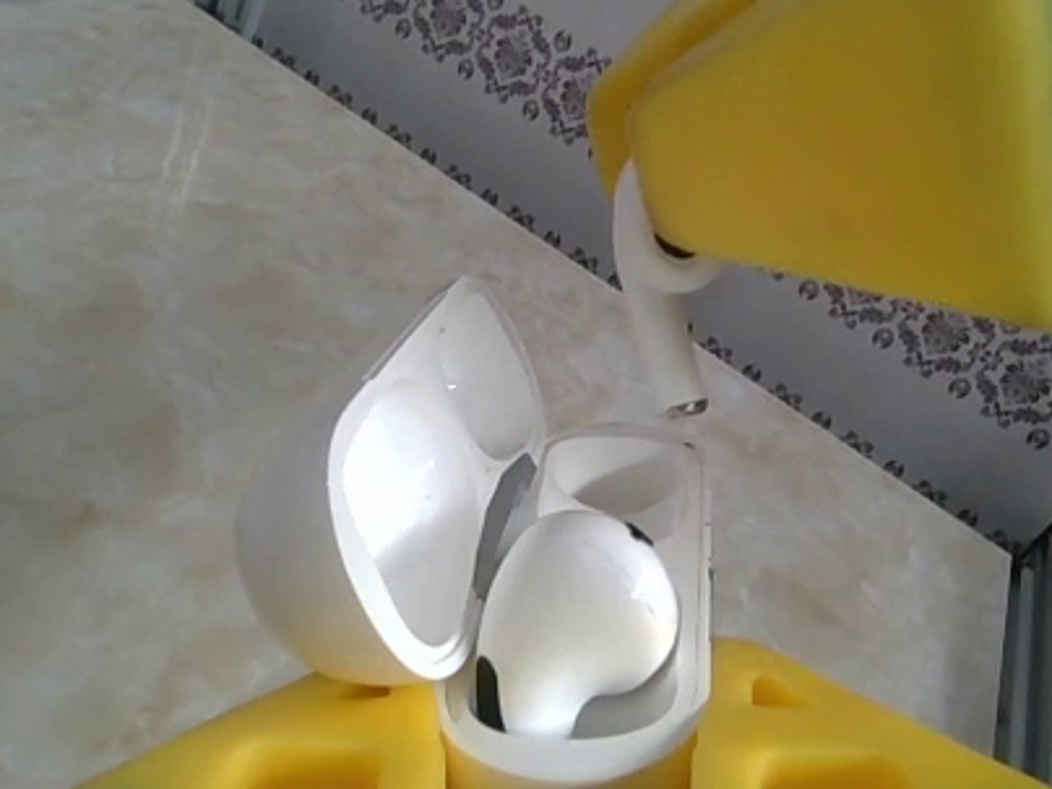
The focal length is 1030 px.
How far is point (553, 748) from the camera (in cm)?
7.0
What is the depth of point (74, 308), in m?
0.452
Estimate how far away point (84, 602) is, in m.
0.344
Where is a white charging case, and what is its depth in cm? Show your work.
Pixel: (386, 506)
Opposite edges: (310, 409), (700, 709)
Size in the image = √((700 - 310)² + (709 - 409)²) = 492 px
True size ≈ 3.6 cm
Depth = focal length × true size / size in the image = 1030 × 3.6 / 492 = 7.5 cm
